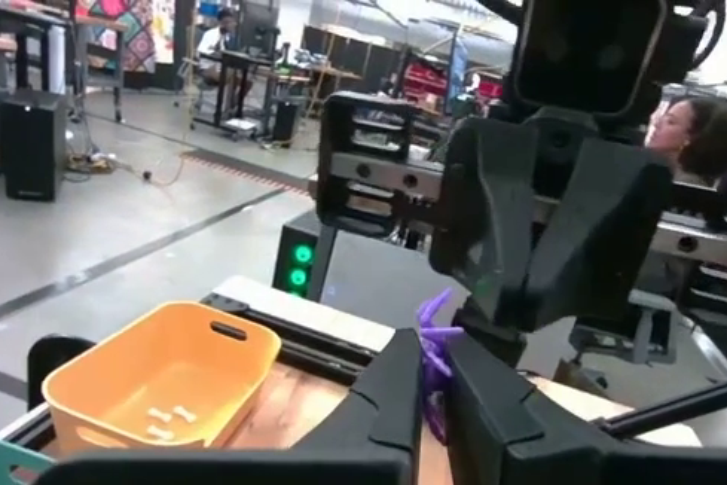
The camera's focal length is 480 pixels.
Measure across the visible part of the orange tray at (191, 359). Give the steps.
Physical size ≈ 20.4 cm
Edge pixels: (46, 380), (267, 372)
Size in the image = √((267 - 46)² + (380 - 372)²) = 221 px
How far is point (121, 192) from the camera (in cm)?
331.4
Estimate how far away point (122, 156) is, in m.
3.995
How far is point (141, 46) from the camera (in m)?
5.244
